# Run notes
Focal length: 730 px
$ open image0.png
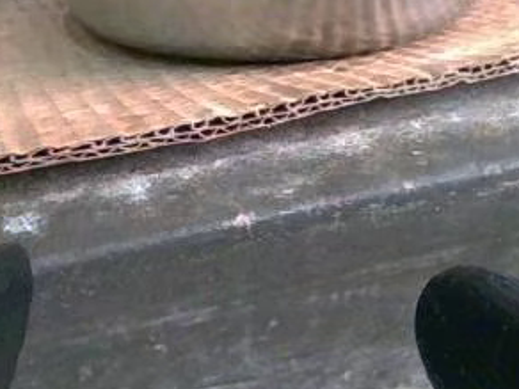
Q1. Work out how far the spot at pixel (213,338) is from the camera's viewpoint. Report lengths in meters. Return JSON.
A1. {"answer_m": 0.160}

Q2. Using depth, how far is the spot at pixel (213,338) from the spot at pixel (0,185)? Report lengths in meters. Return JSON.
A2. {"answer_m": 0.059}

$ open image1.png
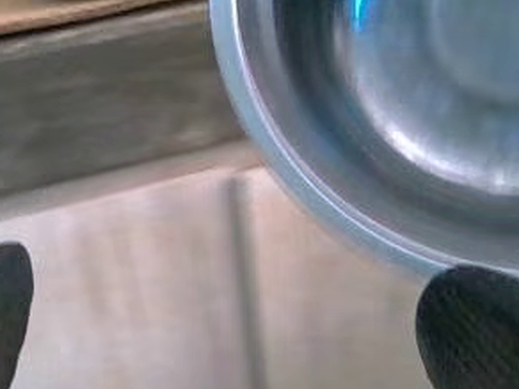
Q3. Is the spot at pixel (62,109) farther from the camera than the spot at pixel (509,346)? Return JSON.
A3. {"answer": true}

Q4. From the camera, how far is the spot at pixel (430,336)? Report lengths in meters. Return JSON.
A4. {"answer_m": 0.104}

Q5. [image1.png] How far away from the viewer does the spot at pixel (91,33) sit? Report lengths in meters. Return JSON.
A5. {"answer_m": 0.381}

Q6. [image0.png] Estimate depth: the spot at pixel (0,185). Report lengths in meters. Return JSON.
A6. {"answer_m": 0.159}

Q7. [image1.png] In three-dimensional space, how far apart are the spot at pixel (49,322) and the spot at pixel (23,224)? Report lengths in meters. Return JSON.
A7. {"answer_m": 0.068}

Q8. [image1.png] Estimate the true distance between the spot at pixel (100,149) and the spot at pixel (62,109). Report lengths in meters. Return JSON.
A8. {"answer_m": 0.032}

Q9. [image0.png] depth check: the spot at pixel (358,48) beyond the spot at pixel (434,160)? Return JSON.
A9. {"answer": true}

